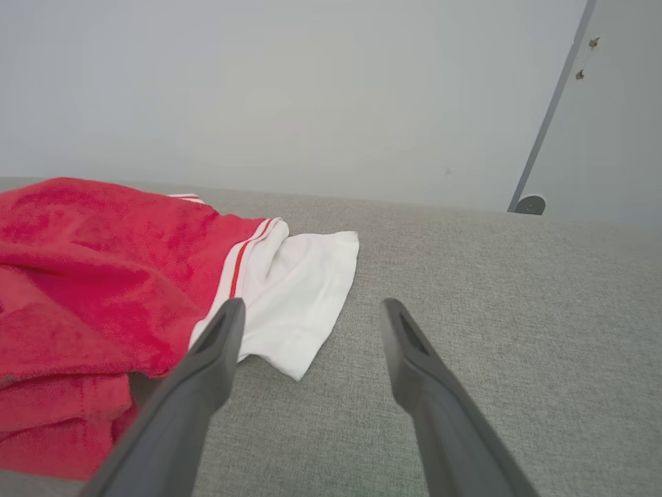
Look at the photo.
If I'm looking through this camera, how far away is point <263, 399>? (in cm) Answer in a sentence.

Point <263, 399> sits about 16.7 cm away.

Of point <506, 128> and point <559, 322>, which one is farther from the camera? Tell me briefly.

Point <506, 128>, by depth.

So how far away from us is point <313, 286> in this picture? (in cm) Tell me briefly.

Estimated at 22.2 cm.

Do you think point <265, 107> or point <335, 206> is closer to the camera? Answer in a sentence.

Point <335, 206> sits closer.

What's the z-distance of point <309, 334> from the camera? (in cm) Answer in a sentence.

I'd say 19.4 cm.

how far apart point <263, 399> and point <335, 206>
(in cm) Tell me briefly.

Close to 21.1 cm.

